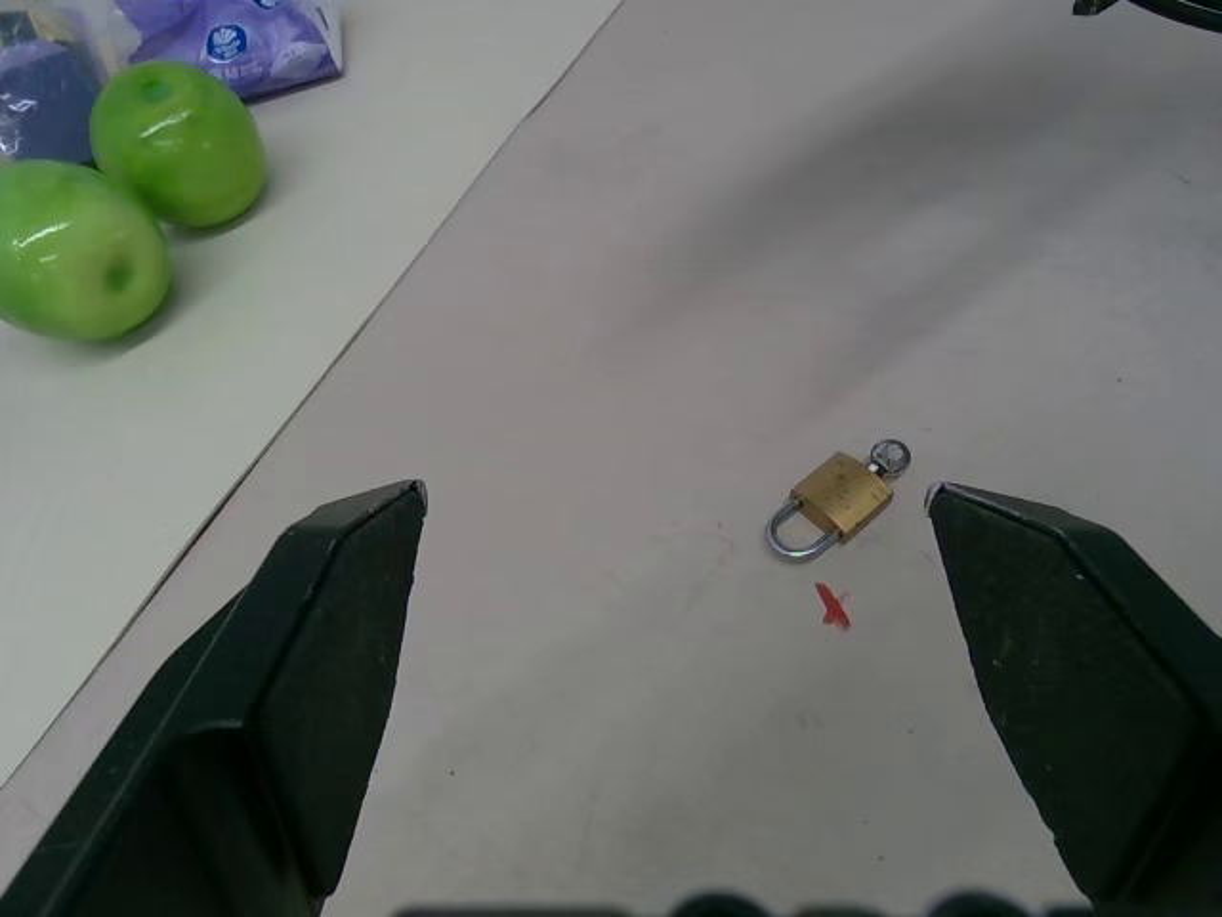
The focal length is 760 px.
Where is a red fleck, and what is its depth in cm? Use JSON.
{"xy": [837, 616], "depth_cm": 20.8}
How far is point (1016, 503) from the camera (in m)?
0.089
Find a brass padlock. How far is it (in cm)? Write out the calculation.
Location: (846, 491)
Edges: (815, 471), (864, 524)
Size in pixels = sqrt((864 - 815)^2 + (524 - 471)^2) = 72 px
Physical size ≈ 2.2 cm
Distance = focal length * physical size / size in pixels = 760 * 2.2 / 72 = 23.2 cm
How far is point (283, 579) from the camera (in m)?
0.069
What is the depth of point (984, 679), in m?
0.088
